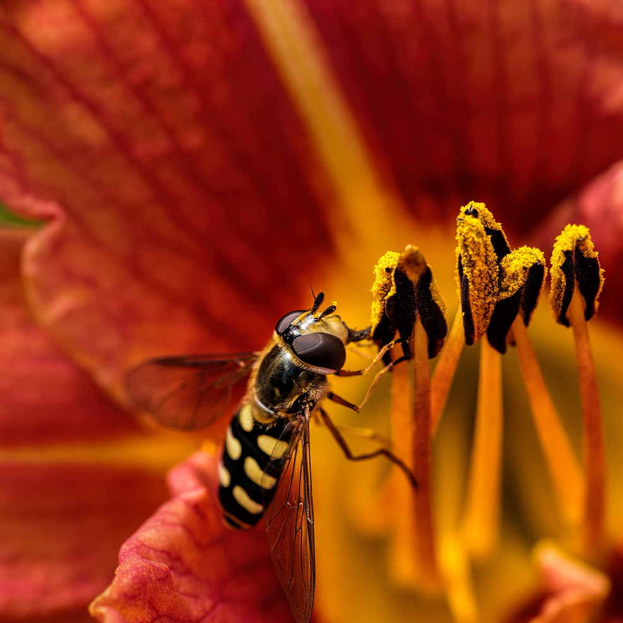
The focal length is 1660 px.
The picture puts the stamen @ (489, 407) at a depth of 6.8 centimeters.
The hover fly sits 6.8 centimeters from the camera.
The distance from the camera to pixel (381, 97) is 7.1 centimeters.
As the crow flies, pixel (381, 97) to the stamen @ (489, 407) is 1.4 centimeters.
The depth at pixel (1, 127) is 6.7 centimeters.
